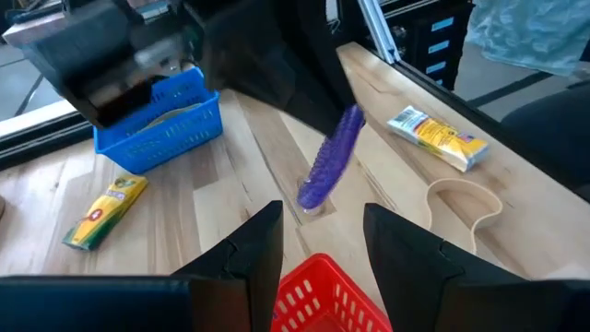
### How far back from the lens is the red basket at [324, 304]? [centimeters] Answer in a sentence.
Relative to the camera, the red basket at [324, 304] sits at a depth of 21.5 centimeters.

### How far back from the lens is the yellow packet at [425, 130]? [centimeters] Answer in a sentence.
Relative to the camera, the yellow packet at [425, 130] sits at a depth of 30.4 centimeters.

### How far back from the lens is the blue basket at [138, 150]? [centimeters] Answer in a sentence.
Relative to the camera, the blue basket at [138, 150] sits at a depth of 35.4 centimeters.

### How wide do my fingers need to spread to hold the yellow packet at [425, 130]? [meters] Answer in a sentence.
The yellow packet at [425, 130] measures 0.032 meters across.

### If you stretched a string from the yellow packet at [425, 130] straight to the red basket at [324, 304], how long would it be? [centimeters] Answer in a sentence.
The distance from the yellow packet at [425, 130] to the red basket at [324, 304] is 19.8 centimeters.

